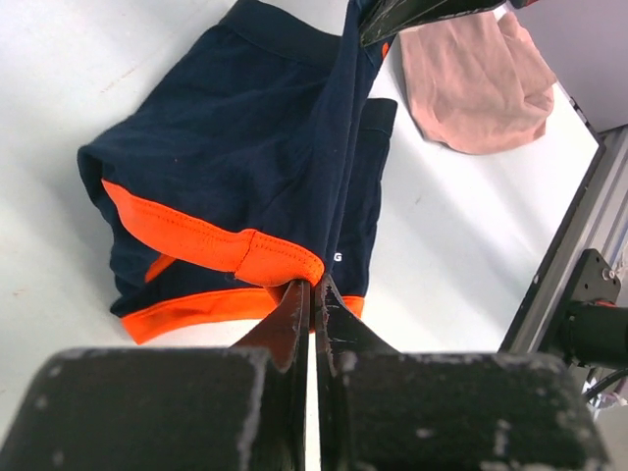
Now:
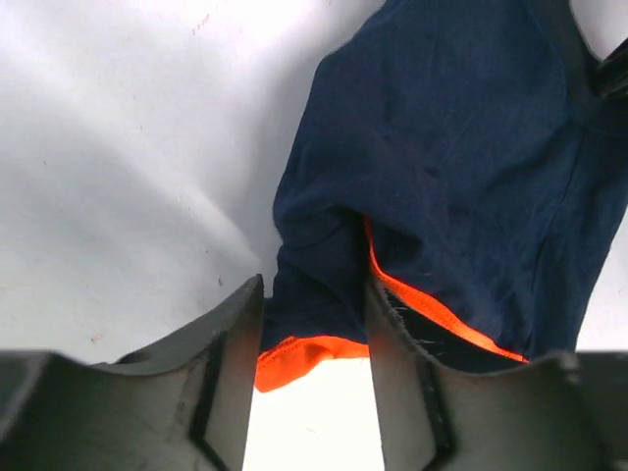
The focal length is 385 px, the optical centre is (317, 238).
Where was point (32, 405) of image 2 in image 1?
on the gripper
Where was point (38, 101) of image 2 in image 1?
out of view
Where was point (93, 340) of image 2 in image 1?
[16, 296]
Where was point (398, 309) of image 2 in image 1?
on the gripper
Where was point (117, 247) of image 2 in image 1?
[41, 226]
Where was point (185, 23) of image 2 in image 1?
[98, 88]
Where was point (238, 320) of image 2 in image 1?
on the gripper
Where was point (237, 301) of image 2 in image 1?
on the gripper
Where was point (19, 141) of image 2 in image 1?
out of view
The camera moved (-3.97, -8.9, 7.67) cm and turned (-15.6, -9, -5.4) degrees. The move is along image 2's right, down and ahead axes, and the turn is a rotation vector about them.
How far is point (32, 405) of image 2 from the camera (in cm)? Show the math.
In image 1: it moves with the camera, so can't triangulate
Depth ≈ 3.4 cm
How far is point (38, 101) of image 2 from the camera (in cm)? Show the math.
In image 1: out of view, so can't triangulate
Depth ≈ 14.4 cm
